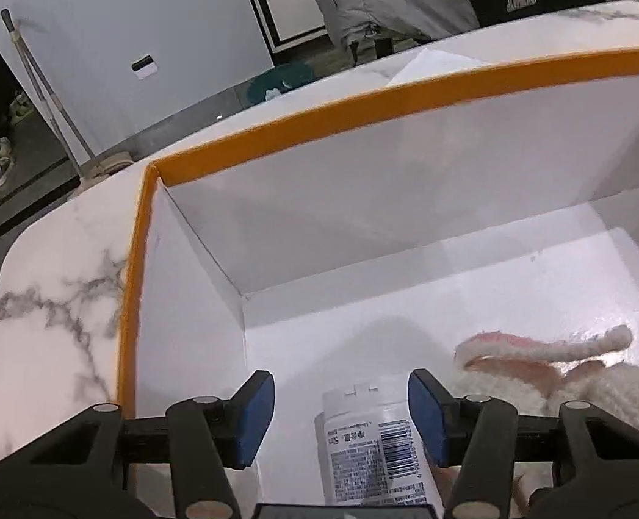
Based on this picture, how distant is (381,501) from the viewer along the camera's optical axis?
17.0 cm

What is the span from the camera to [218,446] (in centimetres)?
10.2

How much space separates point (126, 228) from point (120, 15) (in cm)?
141.3

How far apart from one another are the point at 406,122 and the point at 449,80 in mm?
27

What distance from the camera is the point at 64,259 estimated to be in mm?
353

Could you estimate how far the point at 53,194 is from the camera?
179.5cm

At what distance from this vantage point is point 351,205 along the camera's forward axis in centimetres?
22.9

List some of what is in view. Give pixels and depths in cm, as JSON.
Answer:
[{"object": "printed label", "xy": [375, 443], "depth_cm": 18.3}, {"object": "crocheted white rabbit", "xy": [577, 382], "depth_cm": 13.6}]

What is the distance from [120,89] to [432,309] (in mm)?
1696

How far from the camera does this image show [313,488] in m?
0.199

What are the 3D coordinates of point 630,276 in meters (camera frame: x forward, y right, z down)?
(0.217, 0.177, 0.009)

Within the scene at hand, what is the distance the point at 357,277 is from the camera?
263 mm

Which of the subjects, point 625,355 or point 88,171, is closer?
point 625,355

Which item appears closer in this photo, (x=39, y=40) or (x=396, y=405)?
(x=396, y=405)

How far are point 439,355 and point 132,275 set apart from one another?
0.153 metres

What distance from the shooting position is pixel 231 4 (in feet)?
4.891

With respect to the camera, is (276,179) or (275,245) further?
(275,245)

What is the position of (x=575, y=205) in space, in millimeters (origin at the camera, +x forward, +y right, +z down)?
(252, 159, -35)
